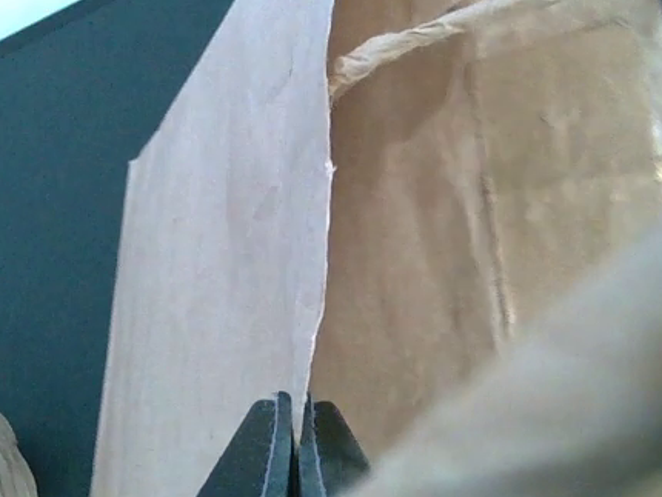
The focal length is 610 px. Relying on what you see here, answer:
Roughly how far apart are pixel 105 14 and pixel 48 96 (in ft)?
0.302

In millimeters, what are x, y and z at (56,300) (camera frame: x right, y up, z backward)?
(-191, -36, -407)

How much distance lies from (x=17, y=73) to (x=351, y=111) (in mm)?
452

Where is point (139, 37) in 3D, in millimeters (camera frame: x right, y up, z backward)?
(-162, 179, -493)

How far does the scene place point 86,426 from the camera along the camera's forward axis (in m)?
0.375

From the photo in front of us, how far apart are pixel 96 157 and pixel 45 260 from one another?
8.8 centimetres

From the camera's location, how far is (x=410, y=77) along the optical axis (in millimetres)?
141

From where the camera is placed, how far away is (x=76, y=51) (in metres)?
0.490

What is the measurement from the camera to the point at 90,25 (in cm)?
50.1

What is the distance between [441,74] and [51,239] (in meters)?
0.365

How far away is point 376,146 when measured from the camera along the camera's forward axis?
14.2 centimetres

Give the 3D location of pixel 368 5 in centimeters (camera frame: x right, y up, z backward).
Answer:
(0.8, 5.1, -12.4)

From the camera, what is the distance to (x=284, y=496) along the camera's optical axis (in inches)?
2.57

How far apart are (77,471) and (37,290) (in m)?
0.127

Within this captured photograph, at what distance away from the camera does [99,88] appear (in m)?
0.474

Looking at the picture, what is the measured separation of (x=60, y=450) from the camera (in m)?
0.371

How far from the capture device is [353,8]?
4.82 inches

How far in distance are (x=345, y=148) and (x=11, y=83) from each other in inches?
17.66
